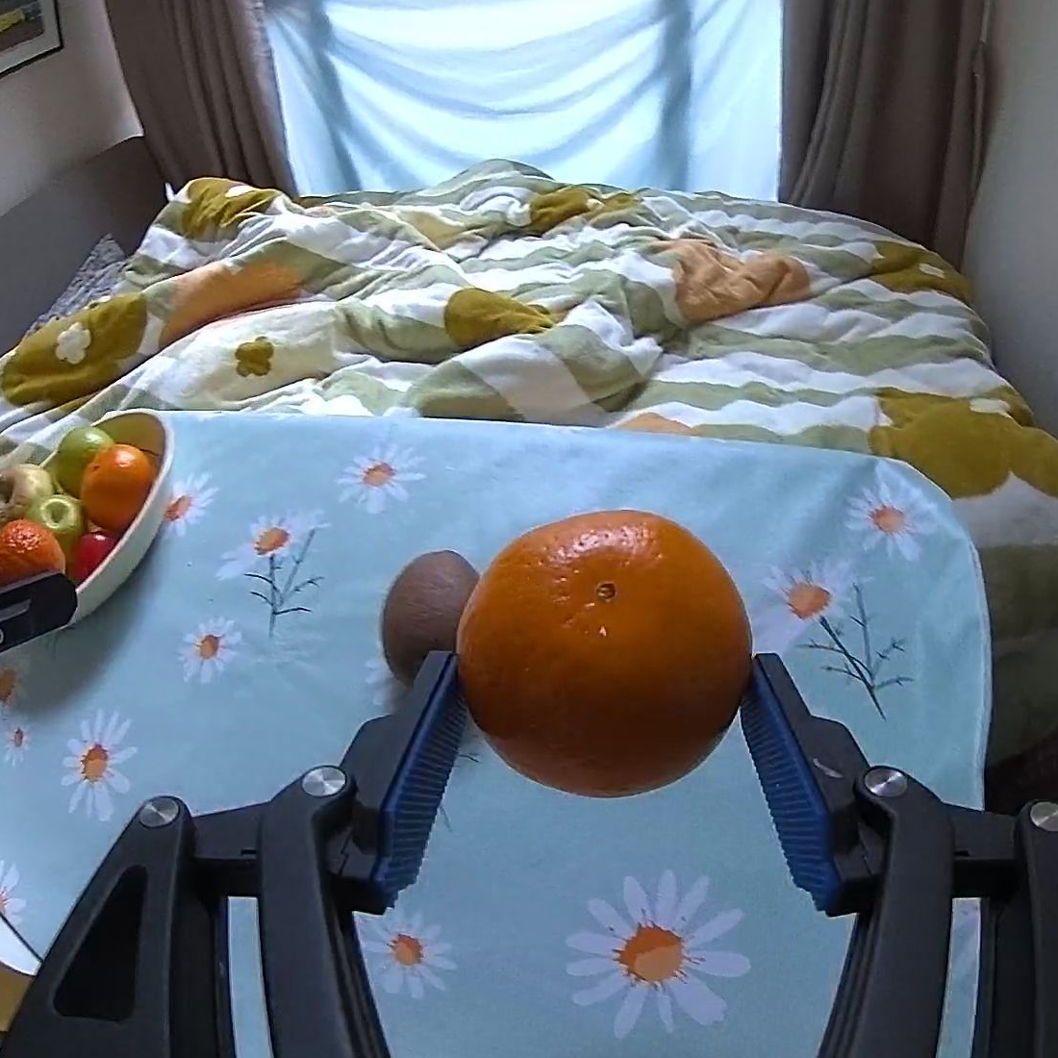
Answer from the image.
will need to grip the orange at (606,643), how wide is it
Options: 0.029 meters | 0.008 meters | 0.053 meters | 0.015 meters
0.053 meters

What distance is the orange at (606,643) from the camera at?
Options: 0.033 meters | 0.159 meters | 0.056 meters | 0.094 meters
0.094 meters

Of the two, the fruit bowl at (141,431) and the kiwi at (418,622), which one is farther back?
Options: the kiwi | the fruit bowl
the fruit bowl

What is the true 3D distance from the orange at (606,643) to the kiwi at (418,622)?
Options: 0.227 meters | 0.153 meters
0.153 meters

